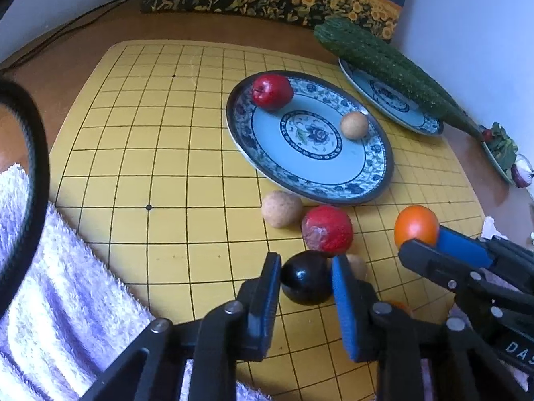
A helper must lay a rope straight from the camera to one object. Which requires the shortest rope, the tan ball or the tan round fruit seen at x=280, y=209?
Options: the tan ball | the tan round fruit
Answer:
the tan round fruit
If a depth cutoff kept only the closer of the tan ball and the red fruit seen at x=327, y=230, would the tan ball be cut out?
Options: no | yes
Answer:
yes
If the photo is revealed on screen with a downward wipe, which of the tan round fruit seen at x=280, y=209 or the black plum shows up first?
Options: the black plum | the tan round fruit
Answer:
the tan round fruit
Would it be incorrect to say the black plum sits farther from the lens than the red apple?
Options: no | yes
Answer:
yes
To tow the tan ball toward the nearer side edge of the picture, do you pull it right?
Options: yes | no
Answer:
yes
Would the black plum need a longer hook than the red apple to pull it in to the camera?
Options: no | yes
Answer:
no
